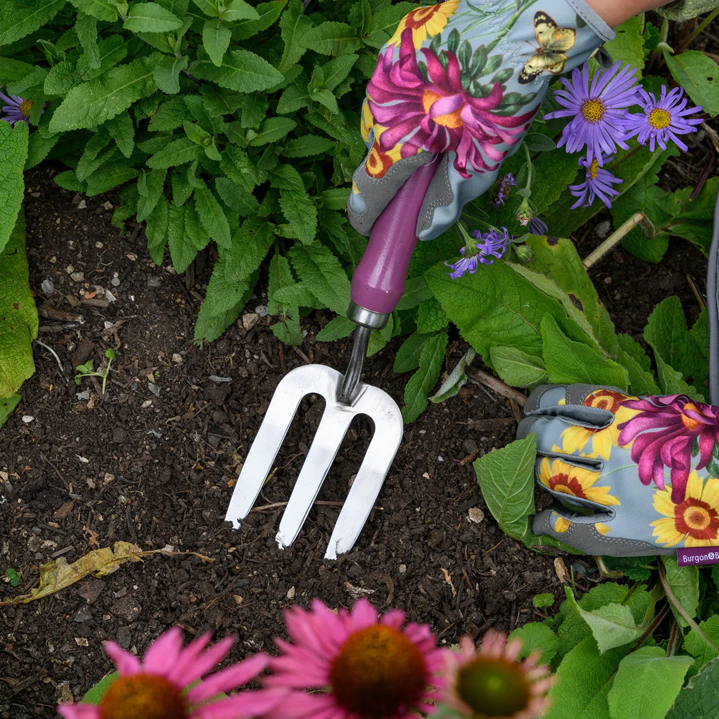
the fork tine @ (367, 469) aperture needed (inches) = 0.6
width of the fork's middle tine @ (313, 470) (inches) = 0.6
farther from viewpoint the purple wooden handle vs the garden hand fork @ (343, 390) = garden hand fork
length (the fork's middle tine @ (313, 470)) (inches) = 3.4
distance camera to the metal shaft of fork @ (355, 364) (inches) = 22.6
